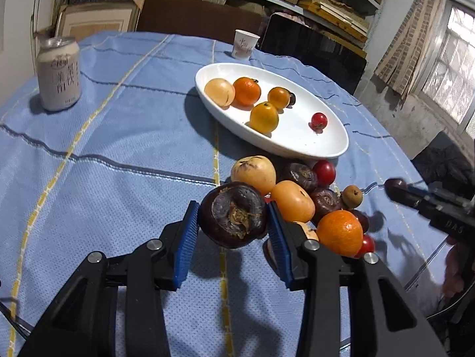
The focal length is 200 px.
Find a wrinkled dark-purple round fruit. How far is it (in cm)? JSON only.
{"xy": [232, 212], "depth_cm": 11.1}
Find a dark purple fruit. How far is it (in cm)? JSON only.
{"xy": [300, 173], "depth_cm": 20.7}
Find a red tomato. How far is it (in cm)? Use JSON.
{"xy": [324, 169], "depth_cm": 22.3}
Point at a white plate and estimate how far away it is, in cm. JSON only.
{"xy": [293, 139], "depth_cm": 28.0}
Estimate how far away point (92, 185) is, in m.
0.145
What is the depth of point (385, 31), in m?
1.183
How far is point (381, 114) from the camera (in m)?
1.384
